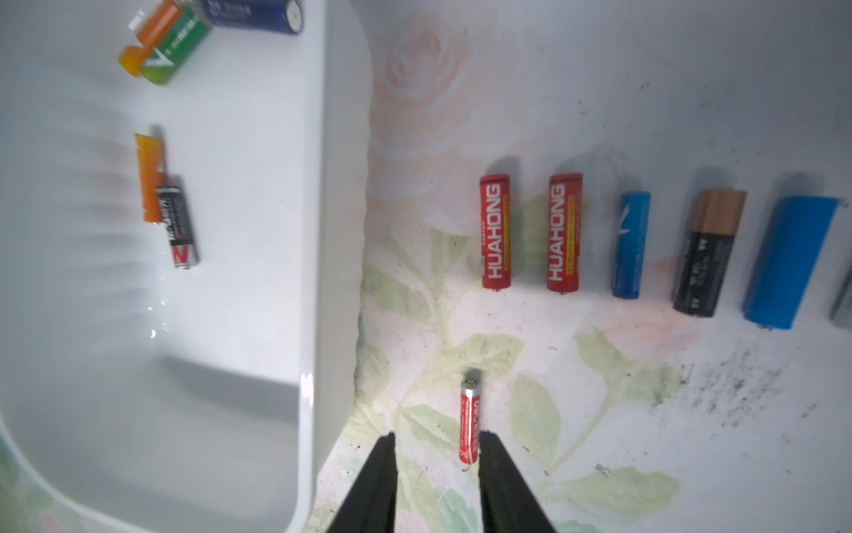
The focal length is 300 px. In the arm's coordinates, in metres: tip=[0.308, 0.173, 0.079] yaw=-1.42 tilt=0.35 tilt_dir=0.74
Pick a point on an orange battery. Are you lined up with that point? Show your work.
Orange battery: pixel (149, 145)
Where the gripper would land: (454, 352)
Offset right in the picture: about -0.164 m
Offset up in the picture: about 0.101 m
Picture right, in the arm's axes = (cos(yaw), sin(yaw)) = (cos(-1.42), sin(-1.42)) = (0.150, -0.989)
Picture up, in the arm's axes = (-sin(yaw), cos(yaw)) = (0.989, 0.150)
Move = offset right * picture right + offset up * picture up = -0.164 * (0.150, -0.989) + 0.101 * (0.989, 0.150) = (0.075, 0.177) m
Goal = tip + move = (0.308, 0.173) + (0.075, 0.177) = (0.383, 0.350) m
Length of the move = sqrt(0.075^2 + 0.177^2) = 0.192 m
Lined up (within 0.02 m)? 0.192 >= 0.02, so no
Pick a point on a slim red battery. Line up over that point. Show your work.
Slim red battery: pixel (468, 445)
Where the gripper would land: (454, 352)
Offset right in the picture: about 0.009 m
Offset up in the picture: about -0.045 m
Picture right, in the arm's axes = (cos(yaw), sin(yaw)) = (cos(-1.42), sin(-1.42)) = (0.150, -0.989)
Picture up, in the arm's axes = (-sin(yaw), cos(yaw)) = (0.989, 0.150)
Move = offset right * picture right + offset up * picture up = 0.009 * (0.150, -0.989) + (-0.045) * (0.989, 0.150) = (-0.043, -0.016) m
Goal = tip + move = (0.308, 0.173) + (-0.043, -0.016) = (0.265, 0.157) m
Length of the move = sqrt((-0.043)^2 + (-0.016)^2) = 0.046 m
Lined up already (within 0.02 m)? 0.046 >= 0.02, so no
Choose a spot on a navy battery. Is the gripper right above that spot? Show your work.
Navy battery: pixel (634, 200)
Where the gripper would land: (454, 352)
Offset right in the picture: about 0.075 m
Offset up in the picture: about 0.073 m
Picture right, in the arm's axes = (cos(yaw), sin(yaw)) = (cos(-1.42), sin(-1.42)) = (0.150, -0.989)
Picture up, in the arm's axes = (-sin(yaw), cos(yaw)) = (0.989, 0.150)
Move = offset right * picture right + offset up * picture up = 0.075 * (0.150, -0.989) + 0.073 * (0.989, 0.150) = (0.083, -0.063) m
Goal = tip + move = (0.308, 0.173) + (0.083, -0.063) = (0.391, 0.110) m
Length of the move = sqrt(0.083^2 + (-0.063)^2) = 0.104 m
Lined up (within 0.02 m)? 0.104 >= 0.02, so no
